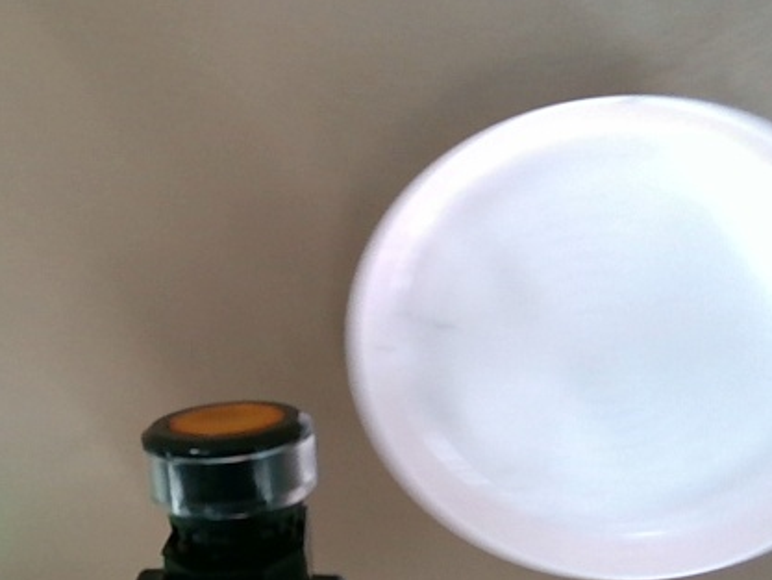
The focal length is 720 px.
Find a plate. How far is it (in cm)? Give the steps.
Pixel: (615, 315)
Edges: (614, 99), (614, 579)
Size in the image = 579 − 99 = 480 px
Real size ≈ 17.9 cm
Depth = focal length × real size / size in the image = 720 × 17.9 / 480 = 26.8 cm
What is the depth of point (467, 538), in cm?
32.3
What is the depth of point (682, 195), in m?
0.239
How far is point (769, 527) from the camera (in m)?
0.254
